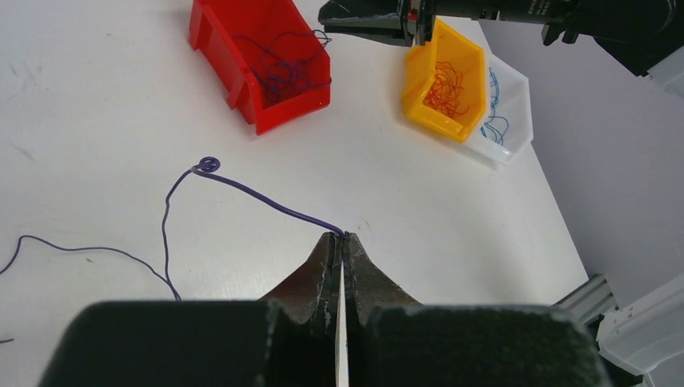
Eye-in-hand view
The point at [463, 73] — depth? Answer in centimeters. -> 63.6 centimeters
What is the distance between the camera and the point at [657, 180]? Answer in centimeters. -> 64.1 centimeters
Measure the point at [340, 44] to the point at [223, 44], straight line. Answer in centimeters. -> 23.6 centimeters
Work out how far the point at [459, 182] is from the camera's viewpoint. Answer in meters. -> 0.605 meters
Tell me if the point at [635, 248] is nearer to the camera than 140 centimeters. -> yes
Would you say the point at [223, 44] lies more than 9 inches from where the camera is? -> yes
